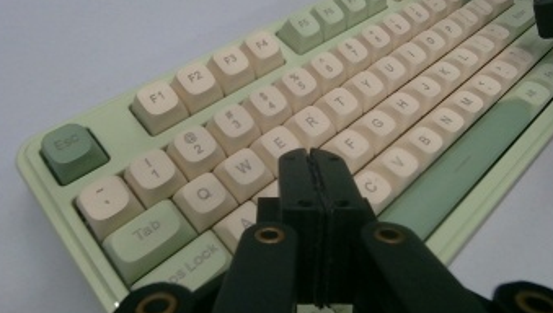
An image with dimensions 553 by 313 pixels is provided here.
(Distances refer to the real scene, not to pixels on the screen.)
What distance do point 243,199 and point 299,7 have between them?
17.7 centimetres

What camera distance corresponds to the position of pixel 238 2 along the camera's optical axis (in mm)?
254

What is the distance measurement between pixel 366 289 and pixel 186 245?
2.99 inches

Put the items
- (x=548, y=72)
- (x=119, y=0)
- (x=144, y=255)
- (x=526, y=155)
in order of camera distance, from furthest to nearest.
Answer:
(x=119, y=0) > (x=548, y=72) > (x=526, y=155) > (x=144, y=255)

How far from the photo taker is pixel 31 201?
155 millimetres

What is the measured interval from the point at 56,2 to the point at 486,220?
293mm

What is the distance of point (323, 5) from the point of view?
0.192 m

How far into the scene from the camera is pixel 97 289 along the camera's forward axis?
0.373 feet

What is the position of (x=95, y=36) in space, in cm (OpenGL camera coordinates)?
(-11.4, 7.5, -22.0)

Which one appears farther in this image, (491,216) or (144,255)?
(491,216)

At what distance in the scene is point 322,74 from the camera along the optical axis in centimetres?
16.8

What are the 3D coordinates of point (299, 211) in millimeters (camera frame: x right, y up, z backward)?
(5, -11, -74)

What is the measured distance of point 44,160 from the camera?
5.26 inches

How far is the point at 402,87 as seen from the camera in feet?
0.599

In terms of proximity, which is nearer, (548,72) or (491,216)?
(491,216)

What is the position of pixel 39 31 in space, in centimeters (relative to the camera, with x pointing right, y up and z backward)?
(-14.9, 7.8, -21.9)

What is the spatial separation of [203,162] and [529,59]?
189 mm

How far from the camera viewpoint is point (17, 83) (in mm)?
193

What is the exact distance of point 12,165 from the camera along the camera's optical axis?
6.48 inches

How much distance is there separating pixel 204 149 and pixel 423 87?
0.112 metres

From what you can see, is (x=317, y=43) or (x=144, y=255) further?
(x=317, y=43)

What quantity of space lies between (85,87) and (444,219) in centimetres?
19.4

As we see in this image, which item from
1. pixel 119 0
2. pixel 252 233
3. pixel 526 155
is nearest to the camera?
pixel 252 233
